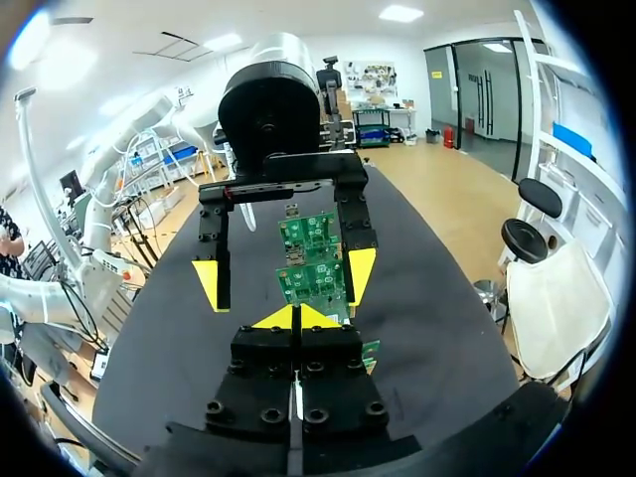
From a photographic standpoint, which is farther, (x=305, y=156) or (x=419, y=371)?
(x=419, y=371)

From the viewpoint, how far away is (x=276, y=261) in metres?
0.403

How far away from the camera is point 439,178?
2252mm

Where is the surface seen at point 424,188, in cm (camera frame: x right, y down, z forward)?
(137.5, -50.3, 210.0)

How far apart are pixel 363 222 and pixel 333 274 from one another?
66 millimetres

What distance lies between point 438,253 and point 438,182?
2.395m

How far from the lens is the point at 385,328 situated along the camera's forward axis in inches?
9.78

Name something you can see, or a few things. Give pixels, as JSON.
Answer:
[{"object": "cards", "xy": [313, 263]}]

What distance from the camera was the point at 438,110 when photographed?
10.949 feet

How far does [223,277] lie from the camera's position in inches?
5.47

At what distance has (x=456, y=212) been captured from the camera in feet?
5.407

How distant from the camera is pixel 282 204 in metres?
0.598

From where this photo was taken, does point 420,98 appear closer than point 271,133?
No

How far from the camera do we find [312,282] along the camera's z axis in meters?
0.187

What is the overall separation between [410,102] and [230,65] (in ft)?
12.362

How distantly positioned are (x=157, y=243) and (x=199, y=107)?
96.65 inches

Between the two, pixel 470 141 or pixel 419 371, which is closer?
pixel 419 371

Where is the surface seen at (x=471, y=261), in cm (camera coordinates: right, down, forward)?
(121.7, 21.9, 116.9)
